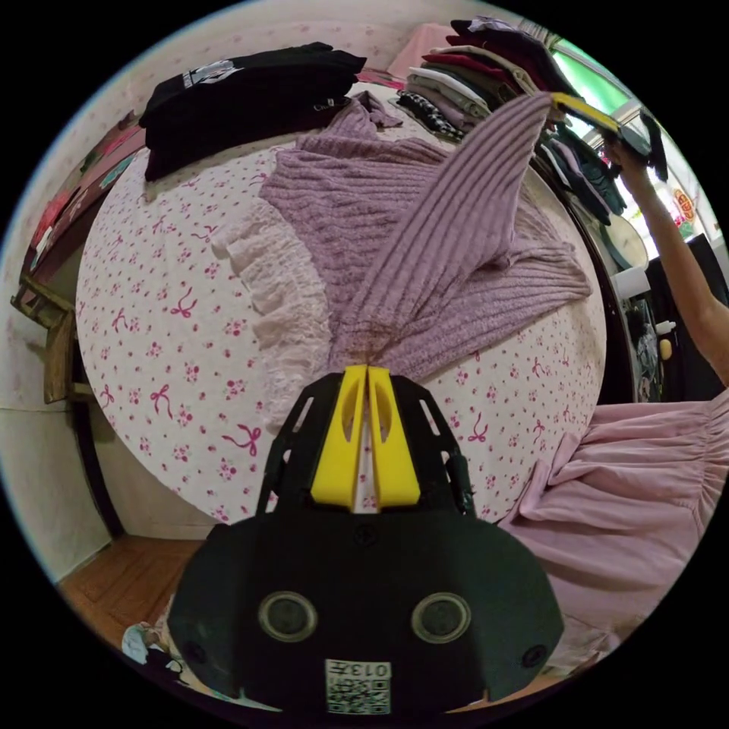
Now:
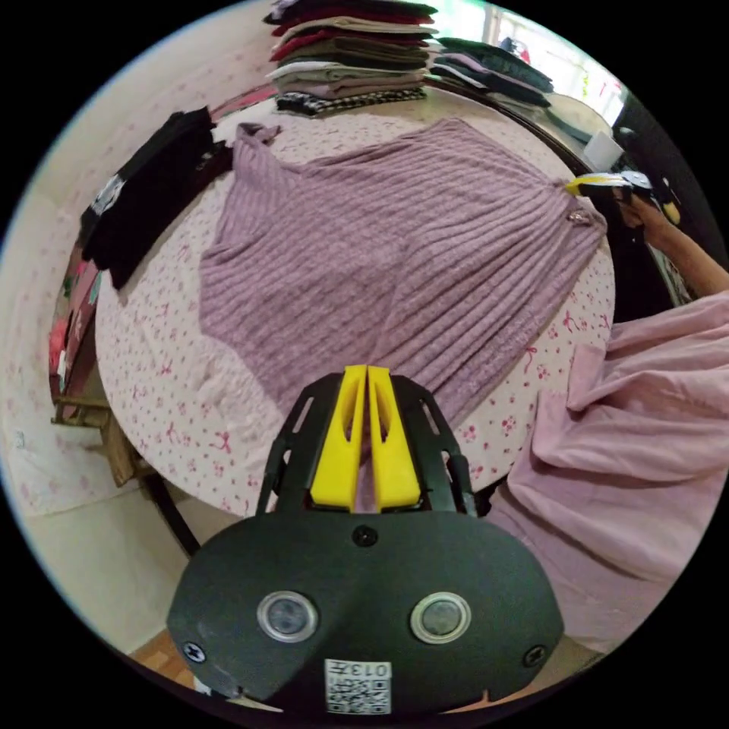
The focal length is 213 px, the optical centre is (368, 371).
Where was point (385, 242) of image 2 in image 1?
[484, 301]
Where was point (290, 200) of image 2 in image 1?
[408, 205]
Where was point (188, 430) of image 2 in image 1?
[193, 405]
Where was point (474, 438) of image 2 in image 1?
[493, 485]
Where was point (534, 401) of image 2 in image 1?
[533, 466]
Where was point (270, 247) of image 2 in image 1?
[383, 241]
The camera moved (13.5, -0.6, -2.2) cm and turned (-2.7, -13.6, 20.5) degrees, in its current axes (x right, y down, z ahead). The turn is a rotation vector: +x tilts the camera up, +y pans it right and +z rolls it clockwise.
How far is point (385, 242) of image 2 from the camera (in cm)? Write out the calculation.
Same point in image 1: (484, 301)
Lens distortion: too large to triangulate
Depth by eye: about 21.7 cm
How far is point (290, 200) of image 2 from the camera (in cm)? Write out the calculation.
Same point in image 1: (408, 205)
Lens distortion: too large to triangulate
Depth by eye: about 23.8 cm
